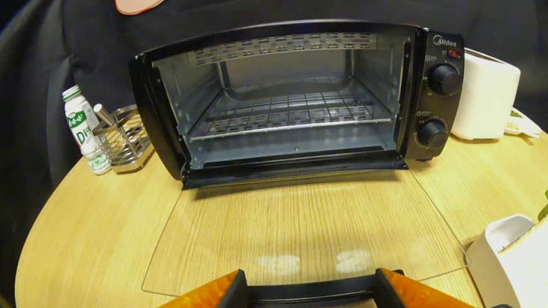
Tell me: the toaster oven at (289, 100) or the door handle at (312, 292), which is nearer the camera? the door handle
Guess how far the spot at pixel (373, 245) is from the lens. 18.6 cm
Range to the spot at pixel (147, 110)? 21.6 cm
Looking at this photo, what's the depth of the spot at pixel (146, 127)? 22.7 cm
